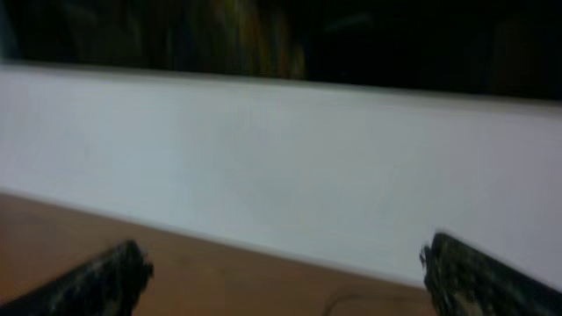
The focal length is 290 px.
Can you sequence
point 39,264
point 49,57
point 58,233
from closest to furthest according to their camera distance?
point 39,264 < point 58,233 < point 49,57

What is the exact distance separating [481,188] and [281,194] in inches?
15.11

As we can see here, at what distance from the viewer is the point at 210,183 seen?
0.654 metres

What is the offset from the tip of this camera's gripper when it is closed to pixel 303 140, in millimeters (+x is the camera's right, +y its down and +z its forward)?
(52, -69, 495)

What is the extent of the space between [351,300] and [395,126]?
32.8cm

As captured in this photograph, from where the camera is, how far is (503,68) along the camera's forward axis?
54.5 cm

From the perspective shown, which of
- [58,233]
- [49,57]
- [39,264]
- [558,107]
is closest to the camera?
[558,107]

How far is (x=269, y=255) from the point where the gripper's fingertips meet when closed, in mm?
556

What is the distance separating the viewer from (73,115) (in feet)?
2.368

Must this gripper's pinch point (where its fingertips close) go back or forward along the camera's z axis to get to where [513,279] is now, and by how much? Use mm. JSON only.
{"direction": "back", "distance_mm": 31}

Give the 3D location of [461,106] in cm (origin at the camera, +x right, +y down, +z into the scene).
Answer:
(33.0, -9.0, 51.0)

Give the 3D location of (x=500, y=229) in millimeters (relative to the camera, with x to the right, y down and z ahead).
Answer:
(415, 136, 525)

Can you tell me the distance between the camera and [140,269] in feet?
0.300

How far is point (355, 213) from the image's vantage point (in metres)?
0.594

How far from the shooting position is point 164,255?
59.1 centimetres

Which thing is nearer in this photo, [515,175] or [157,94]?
[515,175]

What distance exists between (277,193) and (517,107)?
0.467m

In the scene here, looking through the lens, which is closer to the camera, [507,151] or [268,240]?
[507,151]

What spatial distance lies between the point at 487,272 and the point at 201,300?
0.487m

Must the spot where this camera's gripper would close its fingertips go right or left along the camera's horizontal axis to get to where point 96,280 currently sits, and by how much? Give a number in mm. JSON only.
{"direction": "left", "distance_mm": 46}

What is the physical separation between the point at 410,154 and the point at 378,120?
89 mm

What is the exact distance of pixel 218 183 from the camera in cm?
64.9

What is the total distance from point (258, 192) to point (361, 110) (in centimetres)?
27.8

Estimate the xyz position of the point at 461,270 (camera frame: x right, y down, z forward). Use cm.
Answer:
(5.1, 3.2, 7.8)

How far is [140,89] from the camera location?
65.7 cm

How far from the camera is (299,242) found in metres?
0.635

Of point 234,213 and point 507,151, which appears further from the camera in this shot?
point 234,213
